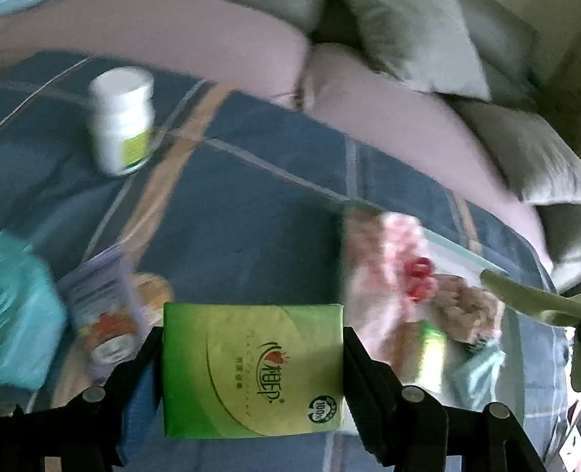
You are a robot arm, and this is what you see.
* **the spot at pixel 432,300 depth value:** 32.5 cm
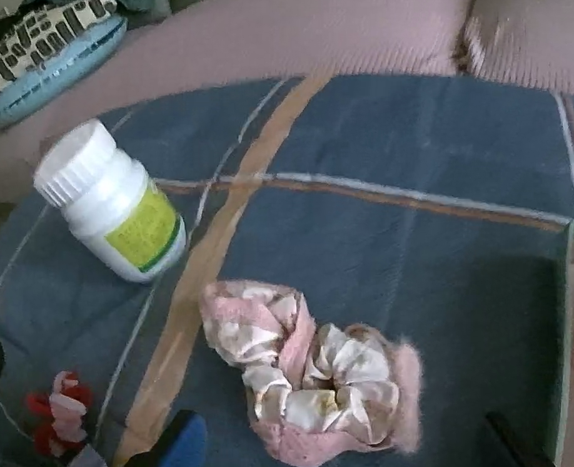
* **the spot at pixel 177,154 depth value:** 30.9 cm
